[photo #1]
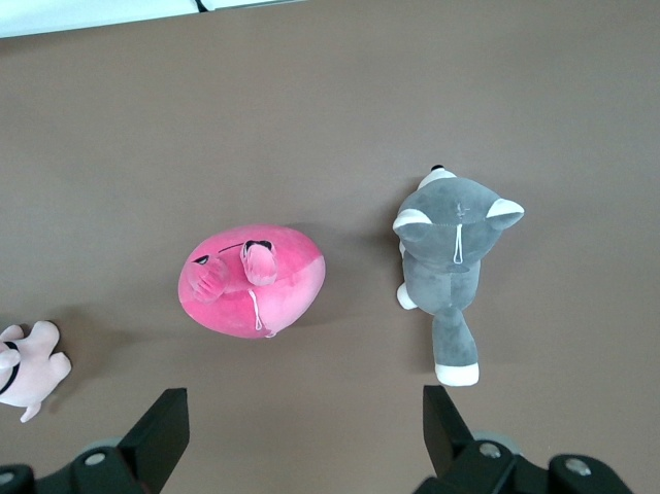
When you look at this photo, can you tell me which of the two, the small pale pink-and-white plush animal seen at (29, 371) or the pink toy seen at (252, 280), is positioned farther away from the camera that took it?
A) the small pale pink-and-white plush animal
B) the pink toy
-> A) the small pale pink-and-white plush animal
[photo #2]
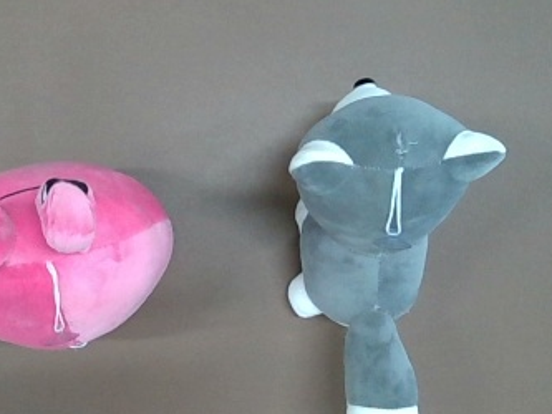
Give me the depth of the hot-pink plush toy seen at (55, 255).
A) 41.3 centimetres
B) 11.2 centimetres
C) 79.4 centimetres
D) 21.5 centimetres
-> A) 41.3 centimetres
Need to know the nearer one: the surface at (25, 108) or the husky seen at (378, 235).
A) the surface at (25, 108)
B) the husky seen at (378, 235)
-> B) the husky seen at (378, 235)
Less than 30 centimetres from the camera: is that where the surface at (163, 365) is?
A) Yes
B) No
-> B) No
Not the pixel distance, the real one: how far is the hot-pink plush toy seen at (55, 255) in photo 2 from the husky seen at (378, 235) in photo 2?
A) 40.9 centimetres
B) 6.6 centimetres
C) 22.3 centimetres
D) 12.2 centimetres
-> C) 22.3 centimetres
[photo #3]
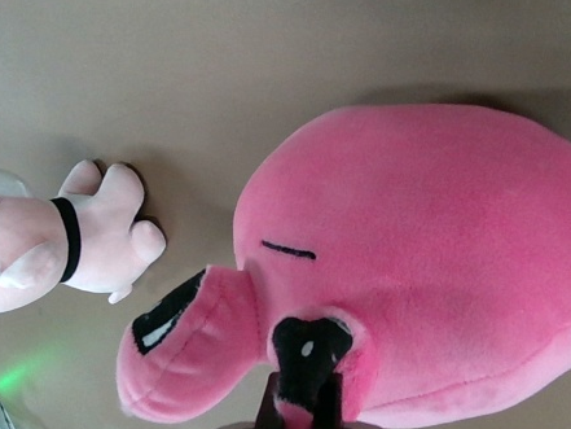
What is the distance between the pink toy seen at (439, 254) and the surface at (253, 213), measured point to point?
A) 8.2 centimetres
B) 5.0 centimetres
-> A) 8.2 centimetres
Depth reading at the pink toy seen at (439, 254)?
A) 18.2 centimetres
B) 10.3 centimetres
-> A) 18.2 centimetres
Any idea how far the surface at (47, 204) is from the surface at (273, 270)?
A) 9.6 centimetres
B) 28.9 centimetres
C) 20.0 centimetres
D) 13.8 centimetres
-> B) 28.9 centimetres
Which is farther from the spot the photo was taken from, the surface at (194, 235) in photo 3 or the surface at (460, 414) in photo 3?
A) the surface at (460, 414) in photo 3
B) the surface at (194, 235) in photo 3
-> B) the surface at (194, 235) in photo 3
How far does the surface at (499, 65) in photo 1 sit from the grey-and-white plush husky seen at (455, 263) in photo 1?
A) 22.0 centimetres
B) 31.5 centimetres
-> B) 31.5 centimetres
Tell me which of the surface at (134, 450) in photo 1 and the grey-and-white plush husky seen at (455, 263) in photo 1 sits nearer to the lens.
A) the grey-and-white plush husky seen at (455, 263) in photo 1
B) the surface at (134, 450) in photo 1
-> B) the surface at (134, 450) in photo 1
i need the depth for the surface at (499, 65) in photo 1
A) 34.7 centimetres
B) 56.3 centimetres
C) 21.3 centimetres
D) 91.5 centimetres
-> B) 56.3 centimetres
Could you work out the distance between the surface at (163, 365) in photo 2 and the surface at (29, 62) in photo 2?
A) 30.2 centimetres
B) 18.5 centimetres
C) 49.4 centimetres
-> A) 30.2 centimetres
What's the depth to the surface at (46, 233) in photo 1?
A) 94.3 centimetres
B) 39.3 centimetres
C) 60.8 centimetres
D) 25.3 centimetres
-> C) 60.8 centimetres
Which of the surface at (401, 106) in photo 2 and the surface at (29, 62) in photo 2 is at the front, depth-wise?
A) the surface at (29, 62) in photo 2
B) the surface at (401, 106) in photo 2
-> B) the surface at (401, 106) in photo 2
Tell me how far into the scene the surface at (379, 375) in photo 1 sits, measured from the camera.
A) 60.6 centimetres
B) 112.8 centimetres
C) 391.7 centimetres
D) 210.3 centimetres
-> A) 60.6 centimetres
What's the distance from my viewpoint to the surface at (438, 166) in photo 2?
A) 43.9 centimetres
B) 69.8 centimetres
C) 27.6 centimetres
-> A) 43.9 centimetres
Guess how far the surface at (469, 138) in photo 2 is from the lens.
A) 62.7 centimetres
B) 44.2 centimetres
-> B) 44.2 centimetres
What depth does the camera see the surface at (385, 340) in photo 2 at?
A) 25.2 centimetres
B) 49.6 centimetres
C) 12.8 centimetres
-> B) 49.6 centimetres
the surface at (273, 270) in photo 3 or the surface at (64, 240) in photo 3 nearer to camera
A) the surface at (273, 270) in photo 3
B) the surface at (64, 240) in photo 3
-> A) the surface at (273, 270) in photo 3
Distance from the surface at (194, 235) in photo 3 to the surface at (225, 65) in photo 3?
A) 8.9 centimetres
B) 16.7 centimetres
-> B) 16.7 centimetres
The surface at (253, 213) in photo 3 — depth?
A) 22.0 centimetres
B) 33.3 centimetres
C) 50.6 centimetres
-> A) 22.0 centimetres
